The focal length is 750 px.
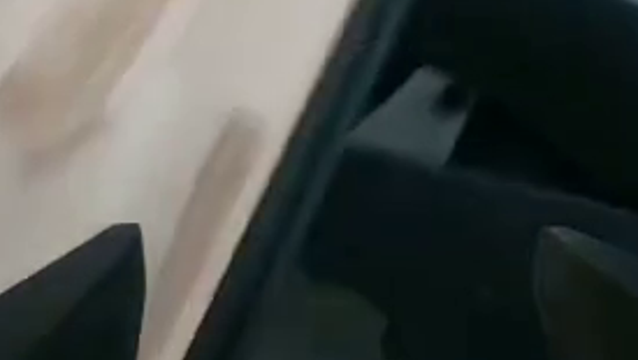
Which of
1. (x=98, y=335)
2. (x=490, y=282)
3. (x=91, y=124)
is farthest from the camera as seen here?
(x=490, y=282)

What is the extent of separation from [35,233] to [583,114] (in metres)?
0.606

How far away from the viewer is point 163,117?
0.294 meters

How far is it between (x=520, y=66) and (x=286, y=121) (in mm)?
487

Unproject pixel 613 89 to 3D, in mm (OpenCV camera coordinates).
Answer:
(284, -89, 738)

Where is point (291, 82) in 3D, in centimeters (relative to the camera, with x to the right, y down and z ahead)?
(-1.2, -4.2, 31.9)

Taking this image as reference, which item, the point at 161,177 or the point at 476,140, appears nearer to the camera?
the point at 161,177

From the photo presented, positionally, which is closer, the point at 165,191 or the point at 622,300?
the point at 622,300

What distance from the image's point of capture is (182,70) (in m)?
0.299

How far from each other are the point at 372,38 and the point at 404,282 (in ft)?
1.255

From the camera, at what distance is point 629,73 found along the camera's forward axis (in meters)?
0.739

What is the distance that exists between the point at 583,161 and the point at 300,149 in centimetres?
53.0

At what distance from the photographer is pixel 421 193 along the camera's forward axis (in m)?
0.688

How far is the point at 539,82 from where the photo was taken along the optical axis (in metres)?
0.749

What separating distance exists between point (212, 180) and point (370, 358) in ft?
3.079

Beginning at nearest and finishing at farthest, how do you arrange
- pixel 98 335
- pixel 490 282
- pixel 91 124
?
1. pixel 98 335
2. pixel 91 124
3. pixel 490 282

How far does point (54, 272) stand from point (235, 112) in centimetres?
22.5

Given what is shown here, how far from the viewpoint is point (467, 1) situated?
0.736 meters

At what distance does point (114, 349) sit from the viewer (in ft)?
0.302

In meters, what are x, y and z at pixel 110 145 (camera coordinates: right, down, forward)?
(-0.080, -0.013, 0.283)

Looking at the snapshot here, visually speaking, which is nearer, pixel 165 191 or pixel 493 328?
pixel 165 191

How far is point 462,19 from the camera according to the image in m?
0.738

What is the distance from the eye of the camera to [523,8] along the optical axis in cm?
74.1
